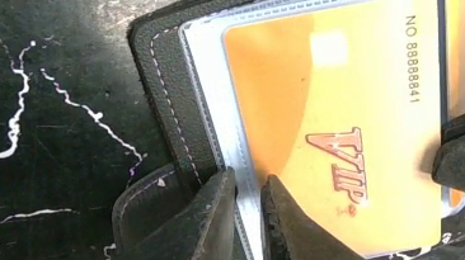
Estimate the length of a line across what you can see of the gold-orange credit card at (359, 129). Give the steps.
Physical size: about 5.5 cm
Edges: (251, 150), (439, 115)
Size in the image = sqrt((439 - 251)^2 + (150 - 115)^2) = 191 px
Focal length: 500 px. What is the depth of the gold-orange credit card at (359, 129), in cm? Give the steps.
Depth = focal length * physical size / size in the image = 500 * 5.5 / 191 = 14.4 cm
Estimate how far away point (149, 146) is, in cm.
13.7
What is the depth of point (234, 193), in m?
0.145
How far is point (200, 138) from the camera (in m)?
0.139
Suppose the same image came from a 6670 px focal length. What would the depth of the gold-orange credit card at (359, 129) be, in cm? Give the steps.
Depth = focal length * physical size / size in the image = 6670 * 5.5 / 191 = 192.1 cm
